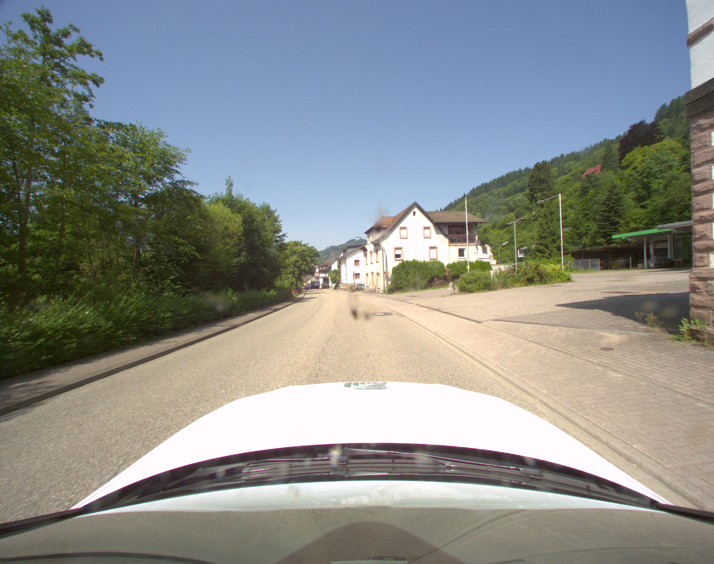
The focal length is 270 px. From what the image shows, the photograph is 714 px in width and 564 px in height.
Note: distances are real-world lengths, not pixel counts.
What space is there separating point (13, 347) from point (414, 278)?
28874mm

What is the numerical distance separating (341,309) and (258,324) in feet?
17.1

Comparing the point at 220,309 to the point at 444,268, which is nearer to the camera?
the point at 220,309

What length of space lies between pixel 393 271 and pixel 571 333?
25135 millimetres

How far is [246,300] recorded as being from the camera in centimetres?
1624

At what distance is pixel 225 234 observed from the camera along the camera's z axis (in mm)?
18569

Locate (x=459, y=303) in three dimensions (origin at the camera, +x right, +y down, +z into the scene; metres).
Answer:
(5.04, 1.18, 13.77)

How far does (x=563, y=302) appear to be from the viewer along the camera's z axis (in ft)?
32.8

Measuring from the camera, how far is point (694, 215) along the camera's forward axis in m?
4.29

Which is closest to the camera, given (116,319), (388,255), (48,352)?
(48,352)

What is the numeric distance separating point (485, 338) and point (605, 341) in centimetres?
218

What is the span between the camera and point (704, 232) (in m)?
4.20

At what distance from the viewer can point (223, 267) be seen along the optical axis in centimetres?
1707

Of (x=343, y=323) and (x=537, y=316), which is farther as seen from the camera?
(x=343, y=323)

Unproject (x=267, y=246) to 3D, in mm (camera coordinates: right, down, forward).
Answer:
(-8221, -2938, 23364)

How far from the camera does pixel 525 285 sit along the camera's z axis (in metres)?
19.3

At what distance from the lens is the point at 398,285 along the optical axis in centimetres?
3063

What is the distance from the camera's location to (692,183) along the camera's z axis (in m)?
4.29

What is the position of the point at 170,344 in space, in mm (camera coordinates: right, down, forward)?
(-5302, 1756, 7378)

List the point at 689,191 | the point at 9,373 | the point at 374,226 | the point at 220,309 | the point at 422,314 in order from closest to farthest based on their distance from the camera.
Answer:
the point at 689,191, the point at 9,373, the point at 422,314, the point at 220,309, the point at 374,226

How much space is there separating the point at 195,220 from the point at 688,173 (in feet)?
53.0

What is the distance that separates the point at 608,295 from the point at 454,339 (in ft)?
26.9

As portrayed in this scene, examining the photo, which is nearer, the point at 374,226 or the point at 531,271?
the point at 531,271
